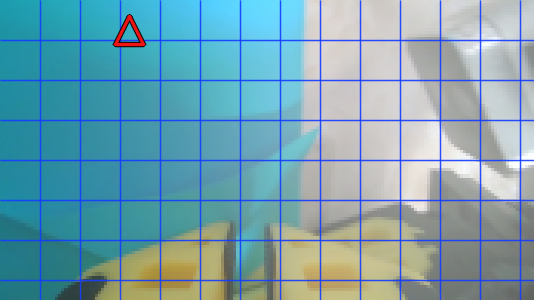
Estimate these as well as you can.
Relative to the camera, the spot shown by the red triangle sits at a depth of 8.2 cm.
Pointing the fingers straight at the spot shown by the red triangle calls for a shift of 2.9 cm left and 5.3 cm up.
